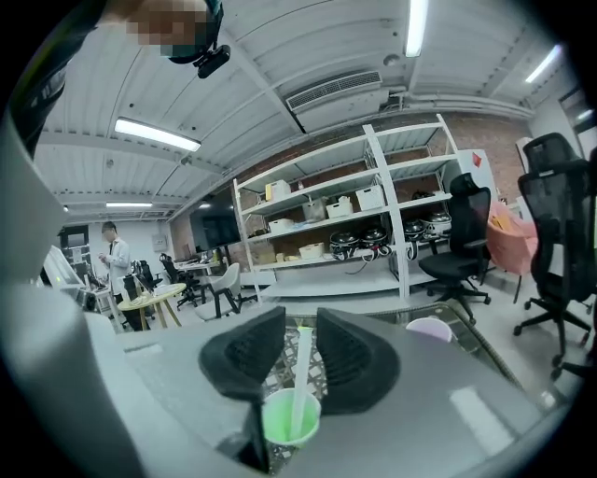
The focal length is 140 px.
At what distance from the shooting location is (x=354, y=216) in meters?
1.447

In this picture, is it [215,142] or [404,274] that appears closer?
[404,274]

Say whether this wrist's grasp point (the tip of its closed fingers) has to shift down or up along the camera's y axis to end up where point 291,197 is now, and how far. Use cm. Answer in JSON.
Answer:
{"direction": "up", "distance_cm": 57.1}

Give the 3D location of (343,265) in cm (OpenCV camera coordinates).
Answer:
(71.9, 42.4, 215.6)

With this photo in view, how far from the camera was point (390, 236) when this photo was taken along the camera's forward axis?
5.738 ft

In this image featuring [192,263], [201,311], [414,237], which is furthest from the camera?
[192,263]

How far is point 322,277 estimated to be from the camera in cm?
220.6

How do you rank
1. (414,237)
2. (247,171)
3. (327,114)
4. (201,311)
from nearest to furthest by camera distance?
(201,311) < (414,237) < (327,114) < (247,171)

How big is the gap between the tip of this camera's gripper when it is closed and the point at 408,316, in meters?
0.388

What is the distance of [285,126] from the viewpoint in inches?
84.20

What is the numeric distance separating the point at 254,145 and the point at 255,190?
1062 mm

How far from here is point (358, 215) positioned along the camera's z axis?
1.431 m

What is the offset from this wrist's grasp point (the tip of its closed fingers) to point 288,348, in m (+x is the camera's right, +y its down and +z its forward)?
(-0.018, 0.232, 0.204)

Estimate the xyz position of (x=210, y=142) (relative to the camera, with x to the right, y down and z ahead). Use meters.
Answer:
(-1.598, -1.753, 2.008)

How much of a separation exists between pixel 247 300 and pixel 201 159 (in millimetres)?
2940

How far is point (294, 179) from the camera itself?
2.289 metres

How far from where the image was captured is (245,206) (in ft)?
9.205

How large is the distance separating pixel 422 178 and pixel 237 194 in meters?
2.838

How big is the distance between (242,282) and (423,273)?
11.004 ft

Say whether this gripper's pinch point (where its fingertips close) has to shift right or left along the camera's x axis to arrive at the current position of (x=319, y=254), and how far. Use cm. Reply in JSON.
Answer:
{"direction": "right", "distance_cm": 26.6}

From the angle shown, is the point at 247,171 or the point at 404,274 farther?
the point at 247,171

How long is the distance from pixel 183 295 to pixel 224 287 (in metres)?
2.164

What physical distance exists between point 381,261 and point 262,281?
216.9cm

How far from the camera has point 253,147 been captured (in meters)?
2.530

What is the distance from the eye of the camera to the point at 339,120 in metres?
1.816

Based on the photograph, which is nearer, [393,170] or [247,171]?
[393,170]

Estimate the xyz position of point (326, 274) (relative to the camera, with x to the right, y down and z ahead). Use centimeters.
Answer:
(47.1, 59.7, 226.4)
